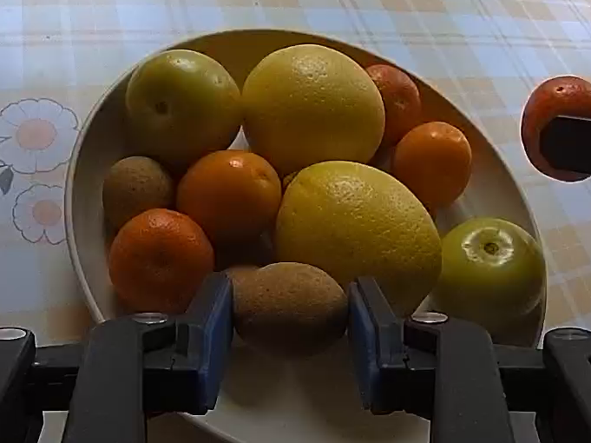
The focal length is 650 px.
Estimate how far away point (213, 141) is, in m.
0.242
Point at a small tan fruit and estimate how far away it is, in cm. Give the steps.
Position in the image: (136, 185)
Edge pixels: (103, 201), (167, 174)
Apparent span = sqrt((167 - 103)^2 + (201 - 174)^2) = 69 px
Real span: about 2.6 cm
Depth = focal length * real span / apparent span = 650 * 2.6 / 69 = 24.5 cm
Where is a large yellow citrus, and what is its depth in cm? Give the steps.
Position in the image: (349, 221)
Edge pixels: (284, 194), (440, 265)
Apparent span = sqrt((440 - 284)^2 + (265 - 194)^2) = 171 px
Real span: about 6.0 cm
Depth = focal length * real span / apparent span = 650 * 6.0 / 171 = 22.8 cm
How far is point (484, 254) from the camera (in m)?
0.237
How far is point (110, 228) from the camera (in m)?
0.226
